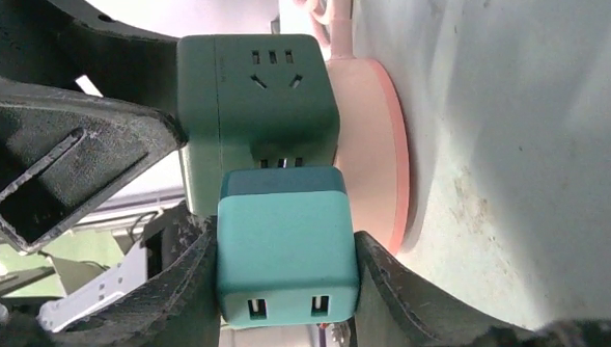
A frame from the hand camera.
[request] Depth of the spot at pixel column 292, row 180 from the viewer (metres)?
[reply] The depth is 0.141m.
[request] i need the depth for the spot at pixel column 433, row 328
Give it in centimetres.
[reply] The camera is 7.2cm from the spot at pixel column 433, row 328.
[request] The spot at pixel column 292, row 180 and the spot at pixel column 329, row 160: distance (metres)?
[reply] 0.032m
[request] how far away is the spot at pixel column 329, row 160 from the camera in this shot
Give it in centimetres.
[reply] Close to 16.9cm.
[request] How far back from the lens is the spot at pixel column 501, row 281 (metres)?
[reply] Somewhere near 0.124m.
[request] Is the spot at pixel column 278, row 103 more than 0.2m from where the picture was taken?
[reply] no
